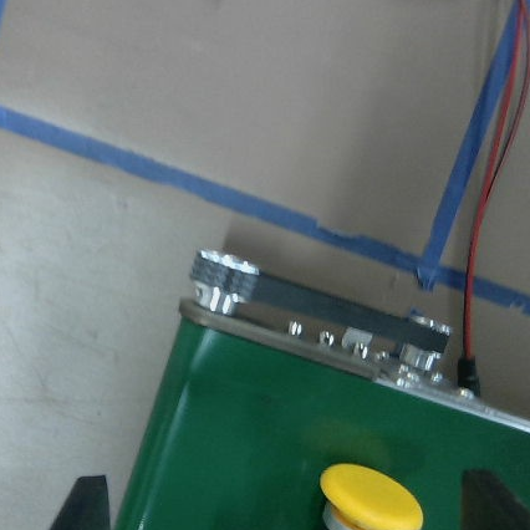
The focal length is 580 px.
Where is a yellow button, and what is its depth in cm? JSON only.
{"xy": [368, 499], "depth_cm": 22.1}
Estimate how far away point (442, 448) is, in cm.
23.6
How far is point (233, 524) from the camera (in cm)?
23.2
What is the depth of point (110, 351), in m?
0.291
